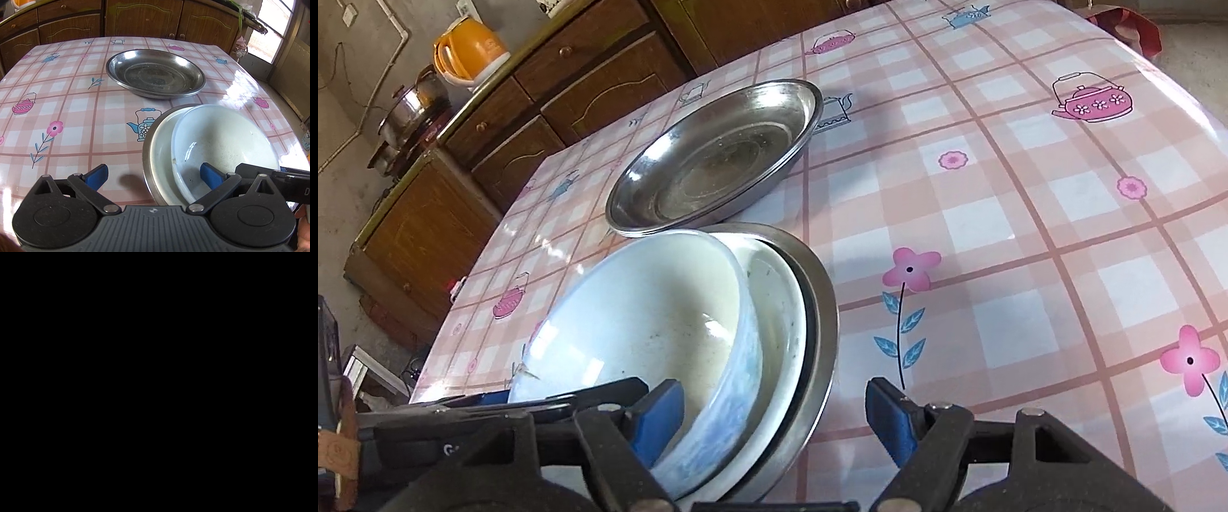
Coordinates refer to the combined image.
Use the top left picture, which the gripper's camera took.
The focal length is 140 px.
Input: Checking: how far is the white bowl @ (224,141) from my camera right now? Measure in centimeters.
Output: 15.6 centimeters
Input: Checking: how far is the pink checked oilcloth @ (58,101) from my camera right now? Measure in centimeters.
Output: 22.7 centimeters
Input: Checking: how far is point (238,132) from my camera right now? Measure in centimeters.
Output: 15.2 centimeters
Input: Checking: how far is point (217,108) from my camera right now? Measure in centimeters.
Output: 14.6 centimeters
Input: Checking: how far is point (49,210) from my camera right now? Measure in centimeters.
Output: 4.7 centimeters
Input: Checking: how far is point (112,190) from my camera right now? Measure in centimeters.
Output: 15.6 centimeters
